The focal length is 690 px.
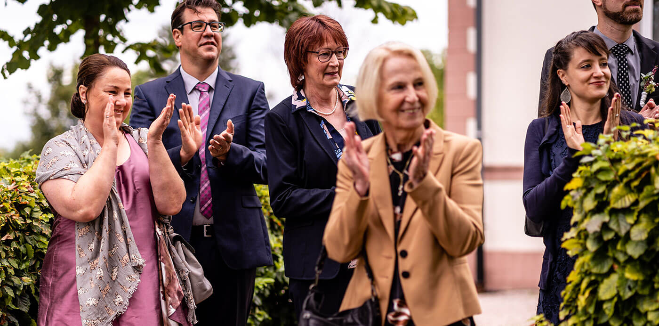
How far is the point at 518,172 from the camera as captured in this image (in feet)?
34.8

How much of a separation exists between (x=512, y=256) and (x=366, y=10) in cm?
452

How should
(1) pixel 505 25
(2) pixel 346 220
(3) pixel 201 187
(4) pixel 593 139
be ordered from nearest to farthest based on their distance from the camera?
(2) pixel 346 220 → (4) pixel 593 139 → (3) pixel 201 187 → (1) pixel 505 25

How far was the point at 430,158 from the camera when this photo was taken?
8.46ft

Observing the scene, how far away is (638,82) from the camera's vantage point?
4148mm

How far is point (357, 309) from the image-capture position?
2.64m

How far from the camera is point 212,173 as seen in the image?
4.31 meters

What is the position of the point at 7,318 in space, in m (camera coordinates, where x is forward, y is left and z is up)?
(4.25, 1.98, -0.95)

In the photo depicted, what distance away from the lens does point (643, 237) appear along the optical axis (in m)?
2.63

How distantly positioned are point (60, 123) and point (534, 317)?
119ft

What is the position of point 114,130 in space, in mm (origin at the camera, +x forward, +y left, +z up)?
(3662, 1138, 173)

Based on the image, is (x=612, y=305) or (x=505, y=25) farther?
(x=505, y=25)

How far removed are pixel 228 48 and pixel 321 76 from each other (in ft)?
121

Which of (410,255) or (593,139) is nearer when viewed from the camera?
(410,255)

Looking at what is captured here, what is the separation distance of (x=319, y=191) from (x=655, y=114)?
1885 mm

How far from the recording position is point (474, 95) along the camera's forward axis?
10.9 metres

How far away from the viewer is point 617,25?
411 centimetres

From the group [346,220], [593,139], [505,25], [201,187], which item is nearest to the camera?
[346,220]

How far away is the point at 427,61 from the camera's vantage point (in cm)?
284

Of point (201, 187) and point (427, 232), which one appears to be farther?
point (201, 187)

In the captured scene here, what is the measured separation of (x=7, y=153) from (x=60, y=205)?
107 ft

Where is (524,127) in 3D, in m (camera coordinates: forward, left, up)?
(10.48, -2.96, 0.54)

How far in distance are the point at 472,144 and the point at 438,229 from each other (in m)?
0.40
